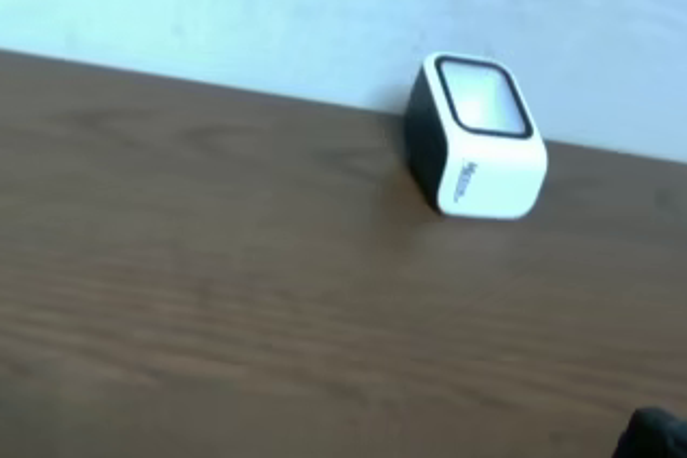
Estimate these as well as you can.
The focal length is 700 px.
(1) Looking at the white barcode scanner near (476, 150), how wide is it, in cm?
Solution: 10.6 cm
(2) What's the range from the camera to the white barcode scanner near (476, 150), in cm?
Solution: 51.4 cm
